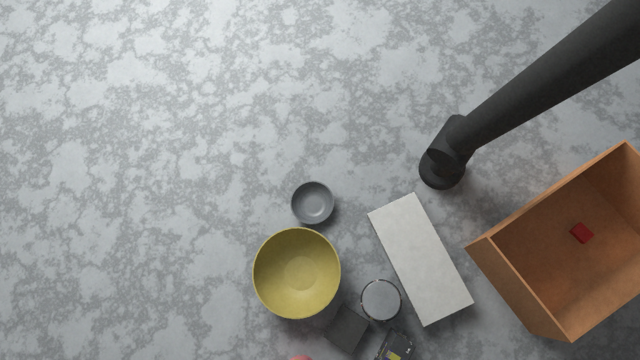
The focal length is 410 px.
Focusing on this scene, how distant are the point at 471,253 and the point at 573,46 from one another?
52.9 centimetres

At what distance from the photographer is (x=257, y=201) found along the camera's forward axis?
36.76 inches

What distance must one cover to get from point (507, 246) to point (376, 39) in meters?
0.566

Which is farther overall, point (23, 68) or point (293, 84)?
point (23, 68)

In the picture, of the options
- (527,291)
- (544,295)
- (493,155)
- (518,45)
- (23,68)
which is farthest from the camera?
(23,68)

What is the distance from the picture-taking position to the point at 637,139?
0.877 metres

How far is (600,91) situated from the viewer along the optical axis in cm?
91.4

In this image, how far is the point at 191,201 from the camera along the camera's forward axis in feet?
3.121

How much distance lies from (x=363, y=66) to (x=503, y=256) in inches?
21.54

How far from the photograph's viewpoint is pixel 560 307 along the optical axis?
80.4 centimetres

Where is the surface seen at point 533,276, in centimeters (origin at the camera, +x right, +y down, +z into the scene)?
(42.9, 19.4, 82.4)

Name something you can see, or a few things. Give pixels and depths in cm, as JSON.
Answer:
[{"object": "jar", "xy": [381, 301], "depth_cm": 75.7}, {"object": "bowl", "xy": [296, 273], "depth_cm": 87.7}, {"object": "box", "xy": [419, 260], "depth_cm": 82.3}, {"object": "block", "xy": [581, 233], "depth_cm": 82.4}]

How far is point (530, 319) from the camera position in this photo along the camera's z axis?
29.47 inches

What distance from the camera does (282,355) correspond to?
33.05 inches

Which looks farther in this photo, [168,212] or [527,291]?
[168,212]

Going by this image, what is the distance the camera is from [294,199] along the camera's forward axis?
908mm

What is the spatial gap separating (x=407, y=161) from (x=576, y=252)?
0.383 m

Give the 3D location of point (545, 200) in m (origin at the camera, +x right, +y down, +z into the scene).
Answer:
(0.472, 0.043, 0.862)
